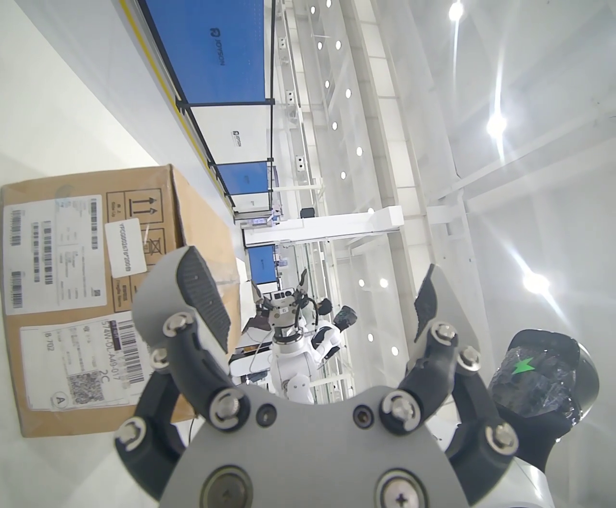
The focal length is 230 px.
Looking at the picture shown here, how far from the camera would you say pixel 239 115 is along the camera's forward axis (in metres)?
2.94

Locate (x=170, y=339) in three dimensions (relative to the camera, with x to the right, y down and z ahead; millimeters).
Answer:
(-44, 26, 68)

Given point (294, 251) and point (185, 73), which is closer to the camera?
point (185, 73)

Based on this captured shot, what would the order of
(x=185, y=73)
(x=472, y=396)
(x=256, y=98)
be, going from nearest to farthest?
(x=472, y=396), (x=185, y=73), (x=256, y=98)

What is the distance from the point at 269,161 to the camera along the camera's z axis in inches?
163.15

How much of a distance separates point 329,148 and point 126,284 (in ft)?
28.32

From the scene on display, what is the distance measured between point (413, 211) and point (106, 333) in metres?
7.48

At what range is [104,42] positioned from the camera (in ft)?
4.16

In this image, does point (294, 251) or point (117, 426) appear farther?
point (294, 251)

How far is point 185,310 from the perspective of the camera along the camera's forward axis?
76mm

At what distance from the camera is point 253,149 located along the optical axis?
3.73 meters

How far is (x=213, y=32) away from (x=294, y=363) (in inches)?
107.96

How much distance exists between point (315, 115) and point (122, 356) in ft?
29.58

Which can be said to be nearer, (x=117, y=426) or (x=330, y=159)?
(x=117, y=426)

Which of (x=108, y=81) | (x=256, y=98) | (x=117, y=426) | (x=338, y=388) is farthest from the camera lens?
(x=338, y=388)

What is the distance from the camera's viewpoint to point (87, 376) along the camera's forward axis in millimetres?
182

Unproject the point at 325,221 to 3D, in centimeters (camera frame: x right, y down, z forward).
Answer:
(33.0, -98.3, 687.7)

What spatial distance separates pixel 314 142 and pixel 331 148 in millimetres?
620

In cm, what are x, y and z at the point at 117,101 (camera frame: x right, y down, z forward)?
(-130.9, -101.1, 142.0)

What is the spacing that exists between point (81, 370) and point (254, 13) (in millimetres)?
2686

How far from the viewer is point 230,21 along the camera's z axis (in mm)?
1834

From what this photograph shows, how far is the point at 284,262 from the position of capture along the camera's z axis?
25.603 feet

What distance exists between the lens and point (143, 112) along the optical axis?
69.69 inches
